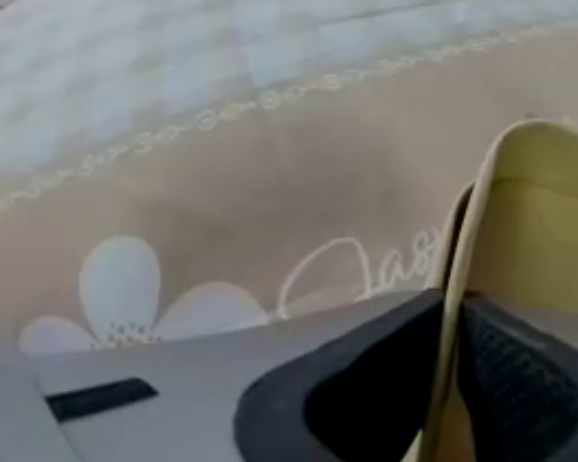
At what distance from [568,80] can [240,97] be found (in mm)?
293

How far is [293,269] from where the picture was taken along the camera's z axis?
194 mm

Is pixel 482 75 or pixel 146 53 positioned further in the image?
pixel 146 53

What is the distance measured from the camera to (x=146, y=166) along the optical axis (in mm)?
242

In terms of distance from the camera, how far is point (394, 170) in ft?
0.676

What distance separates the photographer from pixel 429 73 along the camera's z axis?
23.5cm

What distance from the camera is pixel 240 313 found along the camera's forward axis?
19.1cm

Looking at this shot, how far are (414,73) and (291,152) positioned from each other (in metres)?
0.121

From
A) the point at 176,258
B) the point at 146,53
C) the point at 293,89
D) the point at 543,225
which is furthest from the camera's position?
the point at 146,53

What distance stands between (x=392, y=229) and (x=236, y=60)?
0.635 ft

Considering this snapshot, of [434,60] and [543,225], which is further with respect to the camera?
[434,60]

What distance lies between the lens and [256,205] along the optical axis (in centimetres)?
21.4

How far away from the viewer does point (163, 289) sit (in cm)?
20.5

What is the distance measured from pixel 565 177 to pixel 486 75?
6.28 inches

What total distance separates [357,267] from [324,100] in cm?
12.6

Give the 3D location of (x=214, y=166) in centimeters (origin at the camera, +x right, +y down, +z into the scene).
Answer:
(-4.9, -4.0, 23.2)

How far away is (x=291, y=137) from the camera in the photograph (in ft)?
0.755

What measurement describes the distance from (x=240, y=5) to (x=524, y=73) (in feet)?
0.959

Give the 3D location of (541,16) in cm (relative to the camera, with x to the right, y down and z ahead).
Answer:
(26.9, -24.0, 24.8)

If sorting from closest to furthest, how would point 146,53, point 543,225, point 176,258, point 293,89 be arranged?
1. point 543,225
2. point 176,258
3. point 293,89
4. point 146,53

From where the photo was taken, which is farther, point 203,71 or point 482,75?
point 203,71

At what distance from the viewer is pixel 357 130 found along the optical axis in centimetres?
22.3

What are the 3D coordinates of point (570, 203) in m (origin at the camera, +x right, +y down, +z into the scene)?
(0.126, -0.005, 0.118)
